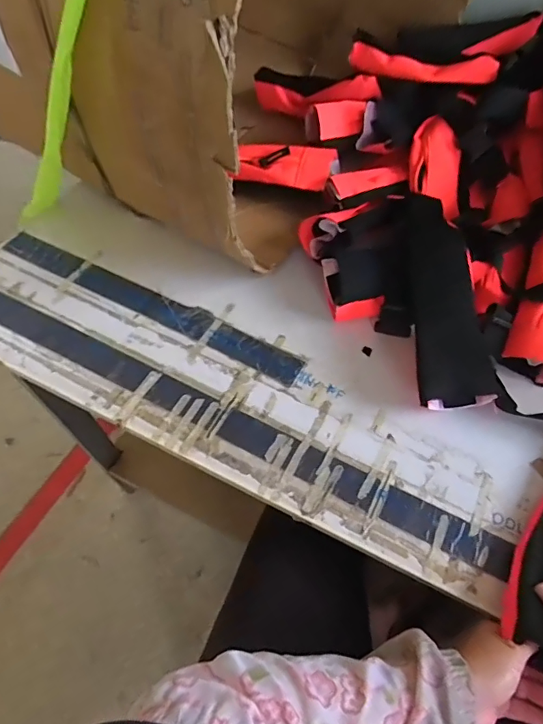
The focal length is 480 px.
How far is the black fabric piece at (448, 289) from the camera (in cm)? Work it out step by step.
Edges: (433, 198), (462, 408)
Actual span: about 25.6 cm
Span in pixels = sqrt((462 - 433)^2 + (408 - 198)^2) = 212 px
Depth = focal length * actual span / span in pixels = 480 * 25.6 / 212 = 58.0 cm
